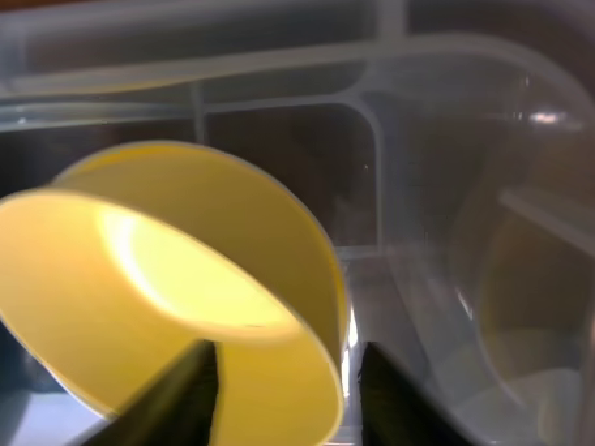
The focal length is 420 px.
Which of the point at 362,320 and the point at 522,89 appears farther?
the point at 362,320

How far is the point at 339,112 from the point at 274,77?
0.099 feet

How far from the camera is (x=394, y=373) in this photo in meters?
0.077

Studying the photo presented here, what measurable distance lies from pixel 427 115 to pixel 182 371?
14.1cm

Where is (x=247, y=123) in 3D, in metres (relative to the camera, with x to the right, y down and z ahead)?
(-0.021, -0.042, 0.177)

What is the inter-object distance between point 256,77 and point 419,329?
0.137m

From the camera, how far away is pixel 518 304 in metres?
0.197

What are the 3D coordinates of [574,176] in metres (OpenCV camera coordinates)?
(0.114, -0.019, 0.177)

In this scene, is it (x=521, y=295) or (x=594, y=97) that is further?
(x=521, y=295)

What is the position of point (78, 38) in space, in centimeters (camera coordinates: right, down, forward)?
(-9.0, -7.6, 17.0)

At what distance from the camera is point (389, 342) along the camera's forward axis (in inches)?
8.16

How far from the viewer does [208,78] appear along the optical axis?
17.2cm

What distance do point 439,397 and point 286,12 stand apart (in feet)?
0.636

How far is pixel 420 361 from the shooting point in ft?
0.691

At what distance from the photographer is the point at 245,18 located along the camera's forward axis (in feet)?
0.538

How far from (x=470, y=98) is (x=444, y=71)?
0.050 feet

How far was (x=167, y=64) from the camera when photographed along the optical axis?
171 mm

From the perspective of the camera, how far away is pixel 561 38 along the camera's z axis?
16.0 cm

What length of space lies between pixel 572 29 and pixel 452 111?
0.050 meters

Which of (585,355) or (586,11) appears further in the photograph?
(585,355)

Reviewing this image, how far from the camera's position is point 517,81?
0.545 feet
